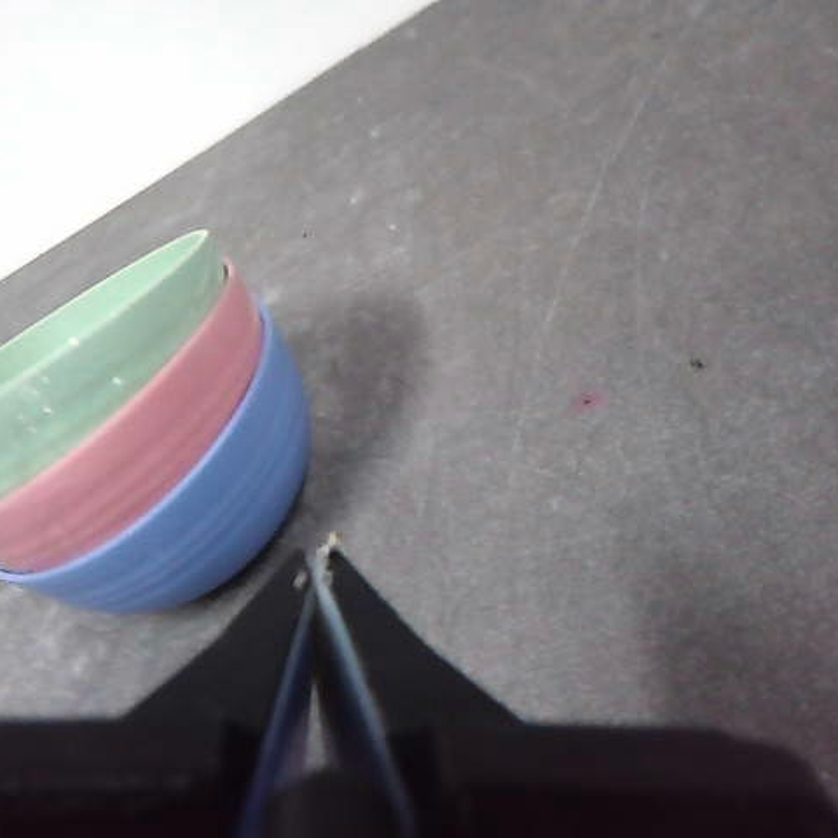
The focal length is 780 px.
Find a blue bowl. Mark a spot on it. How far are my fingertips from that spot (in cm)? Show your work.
Where the fingertips would meet: pixel (315, 568), depth: about 13.4 cm
Blue bowl: pixel (189, 526), depth: about 26.2 cm
Forward = object depth - fingertip depth = 26.2 - 13.4 = 12.8 cm
Right of the fingertips: about -4.2 cm
Down from the fingertips: about 1.1 cm
Distance = sqrt(forward^2 + right^2 + down^2) = sqrt(12.8^2 + (-4.2)^2 + 1.1^2) = 13.5 cm
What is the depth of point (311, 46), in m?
0.712
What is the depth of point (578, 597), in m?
0.233
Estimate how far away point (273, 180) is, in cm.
60.4
